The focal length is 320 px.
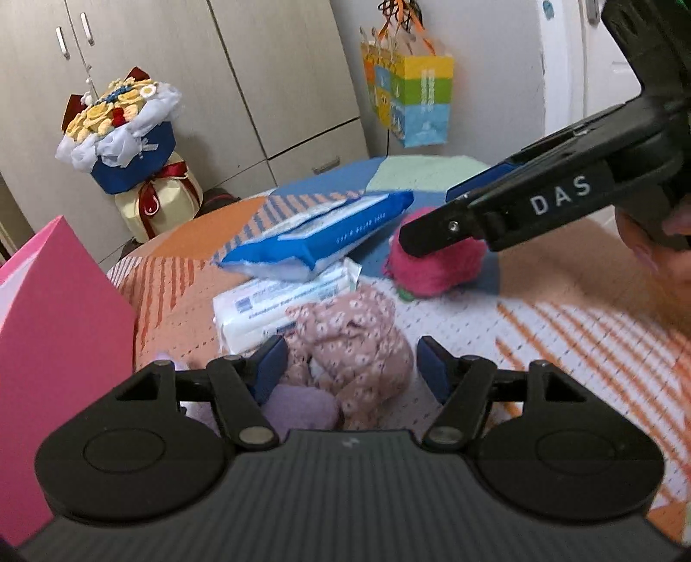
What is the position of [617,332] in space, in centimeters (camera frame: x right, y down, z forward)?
(15.6, 3.8, 13.6)

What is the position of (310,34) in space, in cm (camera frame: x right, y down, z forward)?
(-11.1, -66.3, 74.2)

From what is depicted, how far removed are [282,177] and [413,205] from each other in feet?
2.432

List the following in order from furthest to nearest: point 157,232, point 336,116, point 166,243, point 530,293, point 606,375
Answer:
point 336,116 → point 157,232 → point 166,243 → point 530,293 → point 606,375

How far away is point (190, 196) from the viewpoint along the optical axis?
2.019 ft

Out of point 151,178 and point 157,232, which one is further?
point 157,232

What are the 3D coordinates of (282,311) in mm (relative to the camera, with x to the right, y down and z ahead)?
(-35, 23, 167)

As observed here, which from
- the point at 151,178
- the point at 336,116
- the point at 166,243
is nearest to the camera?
the point at 166,243

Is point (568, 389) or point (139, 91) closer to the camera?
point (568, 389)

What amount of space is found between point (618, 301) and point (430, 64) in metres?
0.529

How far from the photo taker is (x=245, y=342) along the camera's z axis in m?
0.165

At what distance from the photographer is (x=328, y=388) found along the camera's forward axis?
0.135 meters

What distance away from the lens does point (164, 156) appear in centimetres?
53.0

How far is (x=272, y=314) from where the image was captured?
0.166m

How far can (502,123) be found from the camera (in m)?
0.525

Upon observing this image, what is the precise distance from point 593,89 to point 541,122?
7.52 inches

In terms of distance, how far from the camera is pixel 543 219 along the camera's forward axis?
0.090 meters

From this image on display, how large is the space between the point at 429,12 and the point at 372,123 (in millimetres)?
489

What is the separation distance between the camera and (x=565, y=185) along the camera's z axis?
0.260ft

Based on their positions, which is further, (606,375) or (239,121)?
(239,121)

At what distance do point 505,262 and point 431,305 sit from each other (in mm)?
63

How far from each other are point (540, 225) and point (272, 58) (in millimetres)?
886

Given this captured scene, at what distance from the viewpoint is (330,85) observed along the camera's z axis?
0.861 m
